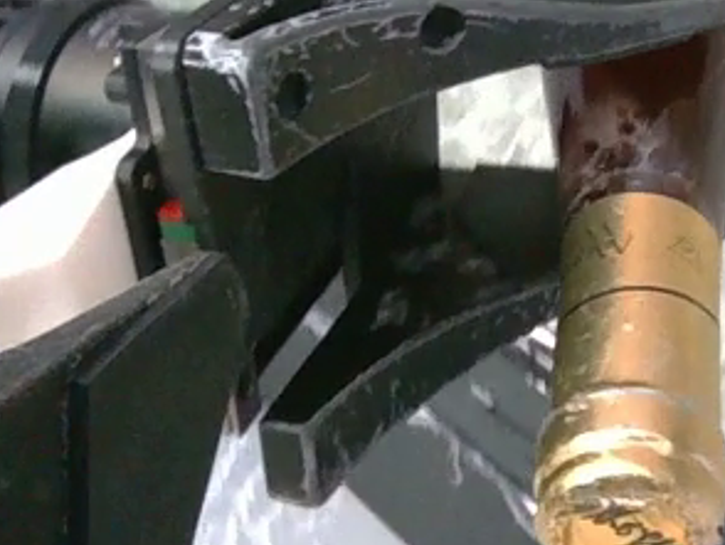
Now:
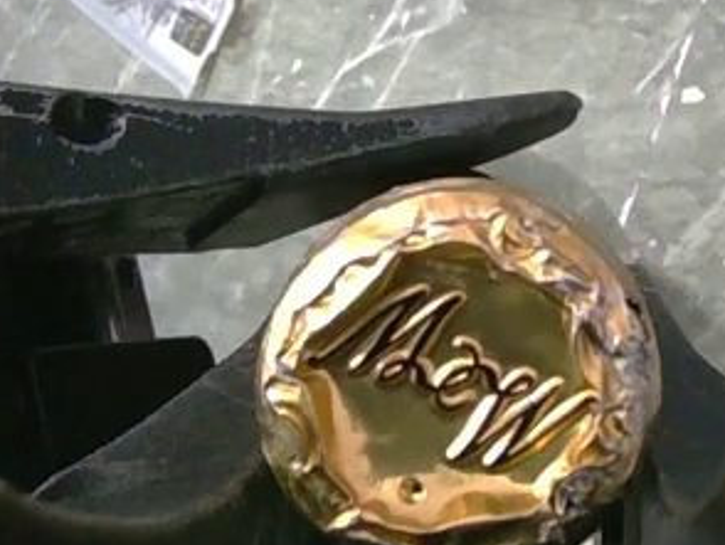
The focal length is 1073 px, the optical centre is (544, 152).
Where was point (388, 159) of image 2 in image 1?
moved
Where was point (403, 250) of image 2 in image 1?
moved
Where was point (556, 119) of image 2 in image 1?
moved
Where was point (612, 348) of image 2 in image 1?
moved
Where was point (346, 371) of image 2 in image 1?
moved
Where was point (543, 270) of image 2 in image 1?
moved
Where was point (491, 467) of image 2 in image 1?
moved
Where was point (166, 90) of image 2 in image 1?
out of view
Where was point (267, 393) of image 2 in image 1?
moved
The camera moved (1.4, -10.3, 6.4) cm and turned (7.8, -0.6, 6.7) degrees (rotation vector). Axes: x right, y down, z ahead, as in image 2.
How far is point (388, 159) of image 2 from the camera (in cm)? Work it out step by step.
Same point in image 1: it moved, so can't triangulate
Depth ≈ 16.3 cm
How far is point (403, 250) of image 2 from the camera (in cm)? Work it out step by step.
Same point in image 1: it moved, so can't triangulate
Depth ≈ 8.5 cm
